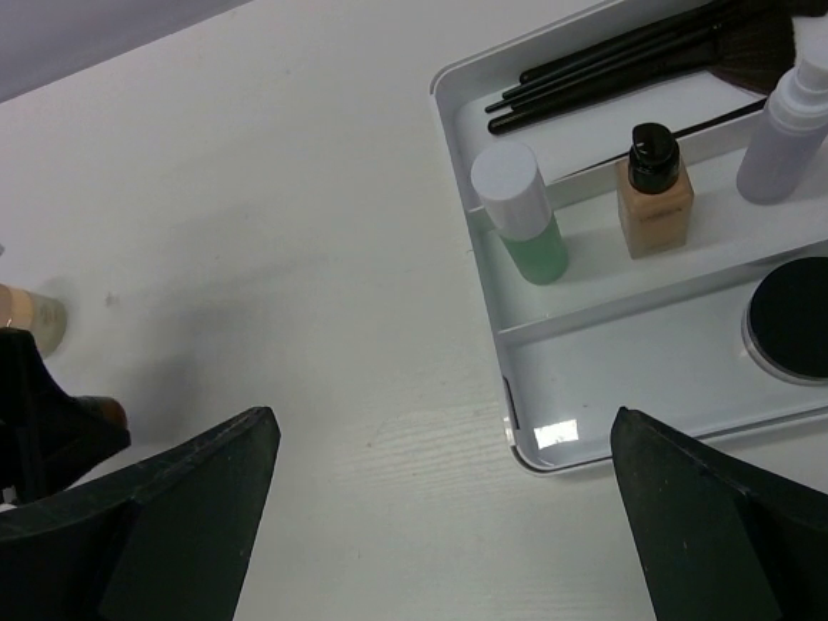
<question>camera to the white tray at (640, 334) distance pls</question>
<answer>0.325 m</answer>
<question>how much left or right till im lined up with the white tray</question>
<answer>0.115 m right</answer>
<question>How distant is the green bottle at (507, 179) from the gripper fingertips?</question>
<answer>0.136 m</answer>
<question>Gripper needs to go left or right to reach the tan bottle at (653, 179)?</question>
<answer>right</answer>
<question>how far ahead of the gripper tips is the tan bottle at (653, 179) along its axis</question>
<answer>0.146 m</answer>
